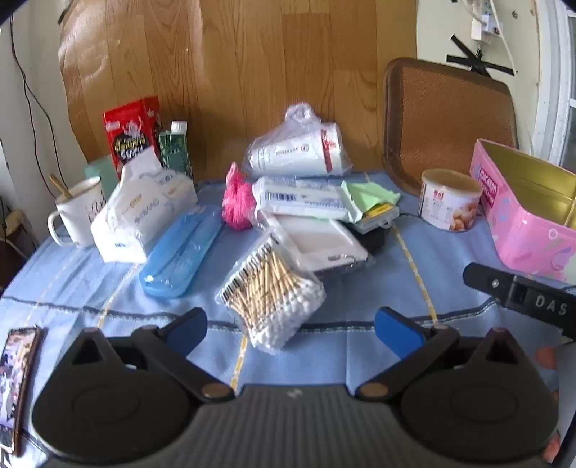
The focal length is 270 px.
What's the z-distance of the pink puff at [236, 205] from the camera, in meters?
Somewhere near 0.300 m.
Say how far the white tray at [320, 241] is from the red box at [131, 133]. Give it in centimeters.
It's about 36.0 cm.
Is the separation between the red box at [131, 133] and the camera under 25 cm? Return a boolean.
false
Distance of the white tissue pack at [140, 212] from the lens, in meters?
I'd say 0.275 m.
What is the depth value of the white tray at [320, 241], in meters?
The white tray at [320, 241] sits about 0.235 m away.
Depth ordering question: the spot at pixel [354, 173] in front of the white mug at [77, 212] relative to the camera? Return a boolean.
false
